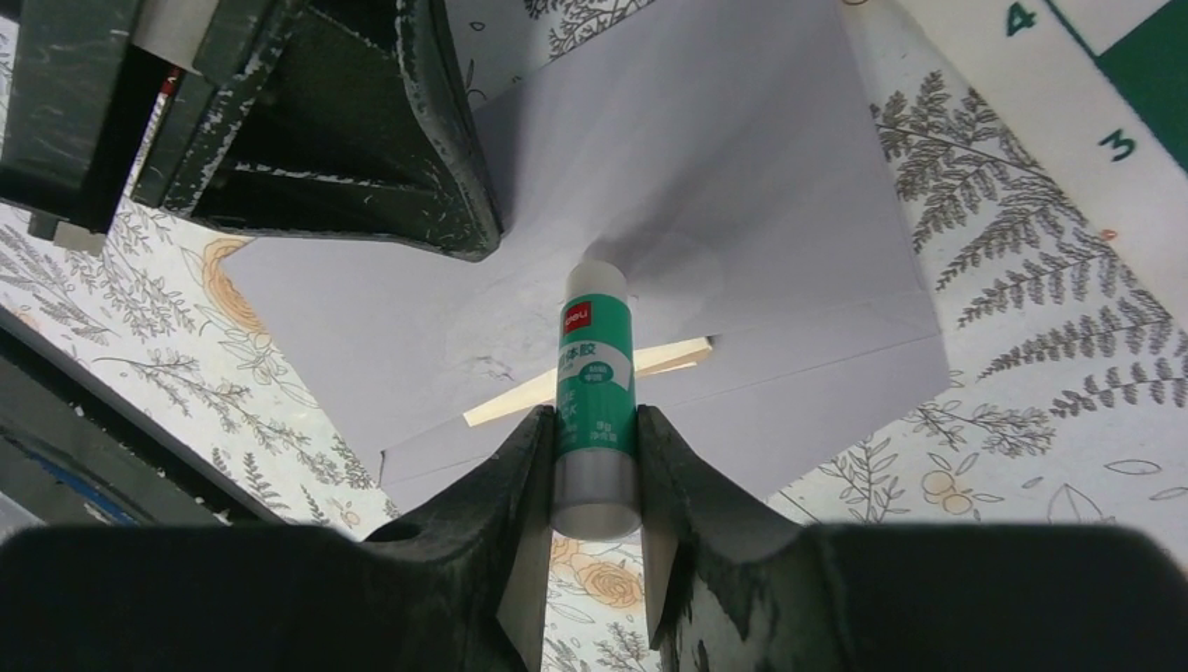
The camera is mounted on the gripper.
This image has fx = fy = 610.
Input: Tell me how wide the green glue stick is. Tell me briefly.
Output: Width-wise, the green glue stick comes in at 0.018 m.
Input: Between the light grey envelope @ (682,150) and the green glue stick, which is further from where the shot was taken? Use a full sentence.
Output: Between the green glue stick and the light grey envelope @ (682,150), the more distant from the lens is the light grey envelope.
